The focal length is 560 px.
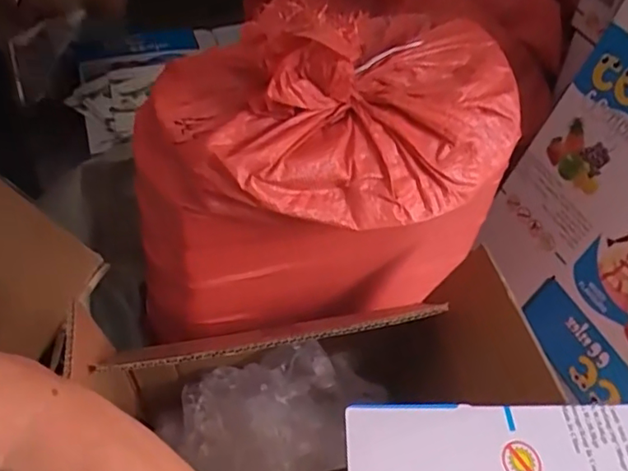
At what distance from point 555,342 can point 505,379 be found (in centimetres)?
33.8

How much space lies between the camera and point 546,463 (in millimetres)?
455

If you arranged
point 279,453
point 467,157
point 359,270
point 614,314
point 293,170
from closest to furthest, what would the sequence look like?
point 293,170 < point 467,157 < point 279,453 < point 359,270 < point 614,314

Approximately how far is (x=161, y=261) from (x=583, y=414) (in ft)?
1.55

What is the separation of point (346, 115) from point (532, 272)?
0.64m

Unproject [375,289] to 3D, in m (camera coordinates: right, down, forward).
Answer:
(0.086, 0.075, 0.783)

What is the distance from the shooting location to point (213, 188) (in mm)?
519

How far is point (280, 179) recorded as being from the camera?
0.54 metres

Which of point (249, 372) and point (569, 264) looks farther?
point (569, 264)

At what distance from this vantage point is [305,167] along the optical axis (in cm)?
54.1

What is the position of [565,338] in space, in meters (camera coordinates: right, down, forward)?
(0.460, 0.187, 1.012)

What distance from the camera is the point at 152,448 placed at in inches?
12.15

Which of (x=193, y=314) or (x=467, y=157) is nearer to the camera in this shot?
(x=467, y=157)

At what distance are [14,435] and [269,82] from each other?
37.2 centimetres

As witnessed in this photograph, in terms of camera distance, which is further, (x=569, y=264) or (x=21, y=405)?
(x=569, y=264)

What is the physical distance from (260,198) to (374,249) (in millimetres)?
233

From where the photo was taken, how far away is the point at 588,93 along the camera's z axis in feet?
3.35

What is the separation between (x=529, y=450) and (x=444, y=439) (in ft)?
0.24

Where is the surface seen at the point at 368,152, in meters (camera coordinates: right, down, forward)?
(0.057, -0.086, 0.584)

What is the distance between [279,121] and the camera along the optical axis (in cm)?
56.5

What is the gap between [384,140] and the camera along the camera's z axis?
1.967 feet

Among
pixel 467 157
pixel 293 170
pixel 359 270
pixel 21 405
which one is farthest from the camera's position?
pixel 359 270

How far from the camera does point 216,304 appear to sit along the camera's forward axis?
69.7 centimetres
